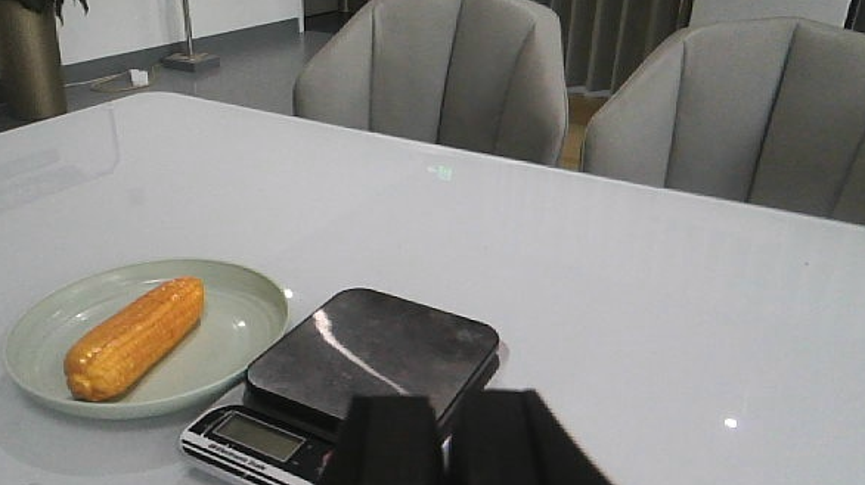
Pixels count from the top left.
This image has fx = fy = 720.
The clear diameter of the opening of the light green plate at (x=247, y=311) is 8 inches.
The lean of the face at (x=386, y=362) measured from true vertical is 89°.
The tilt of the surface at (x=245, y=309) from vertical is 79°.
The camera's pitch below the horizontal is 26°.
